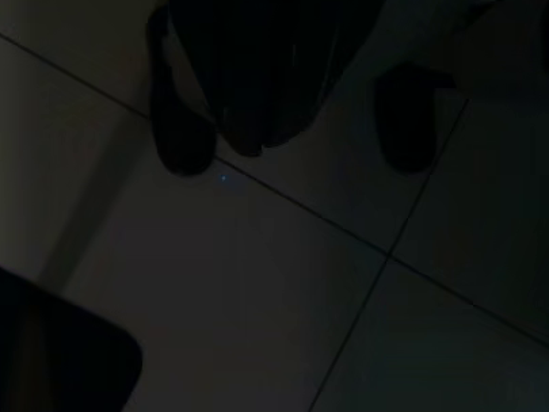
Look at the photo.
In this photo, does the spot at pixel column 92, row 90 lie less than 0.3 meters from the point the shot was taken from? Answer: no
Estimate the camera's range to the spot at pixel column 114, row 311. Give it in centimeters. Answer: 61 centimeters
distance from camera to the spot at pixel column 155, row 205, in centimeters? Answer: 62 centimeters
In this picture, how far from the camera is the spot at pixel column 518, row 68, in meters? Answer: 0.44 meters
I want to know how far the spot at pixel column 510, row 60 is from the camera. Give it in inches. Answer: 18 inches
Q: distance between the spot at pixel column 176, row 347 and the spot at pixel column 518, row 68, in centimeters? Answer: 45 centimeters
